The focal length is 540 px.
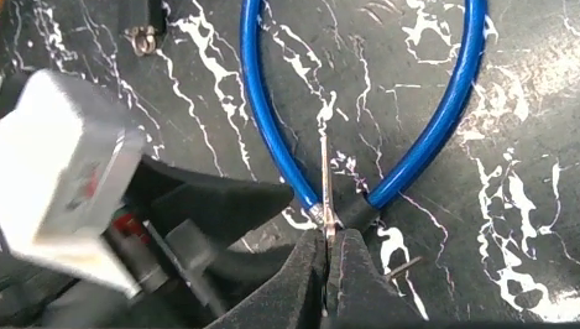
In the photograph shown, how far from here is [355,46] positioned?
362 millimetres

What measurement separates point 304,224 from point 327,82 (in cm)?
10.1

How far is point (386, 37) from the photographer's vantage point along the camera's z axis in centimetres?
35.0

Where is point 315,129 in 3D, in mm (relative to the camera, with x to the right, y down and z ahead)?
(19, -24, 378)

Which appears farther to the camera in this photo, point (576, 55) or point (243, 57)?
point (243, 57)

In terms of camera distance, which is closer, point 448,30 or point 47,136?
point 47,136

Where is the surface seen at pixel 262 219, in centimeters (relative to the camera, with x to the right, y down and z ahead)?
(-1.5, 3.3, 32.4)

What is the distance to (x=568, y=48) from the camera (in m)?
0.293

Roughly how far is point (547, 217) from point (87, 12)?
40.8 centimetres

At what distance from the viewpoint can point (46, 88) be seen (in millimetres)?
175

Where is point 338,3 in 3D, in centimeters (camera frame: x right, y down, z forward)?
(3.4, -11.0, 36.8)

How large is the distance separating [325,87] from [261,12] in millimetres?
77

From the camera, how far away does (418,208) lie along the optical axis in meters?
0.340

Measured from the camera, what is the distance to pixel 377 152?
0.354m

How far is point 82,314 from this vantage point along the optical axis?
0.224 meters

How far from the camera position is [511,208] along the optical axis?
0.310 metres

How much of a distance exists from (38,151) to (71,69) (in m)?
0.360

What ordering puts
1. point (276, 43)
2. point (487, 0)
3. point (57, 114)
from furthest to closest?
point (276, 43) → point (487, 0) → point (57, 114)

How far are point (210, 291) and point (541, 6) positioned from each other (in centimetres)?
24.4

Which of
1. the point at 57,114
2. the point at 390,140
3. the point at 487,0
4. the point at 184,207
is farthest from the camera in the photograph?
the point at 390,140

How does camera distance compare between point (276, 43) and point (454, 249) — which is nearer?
point (454, 249)

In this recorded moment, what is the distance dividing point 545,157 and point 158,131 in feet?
0.974

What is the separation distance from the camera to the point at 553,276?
298mm
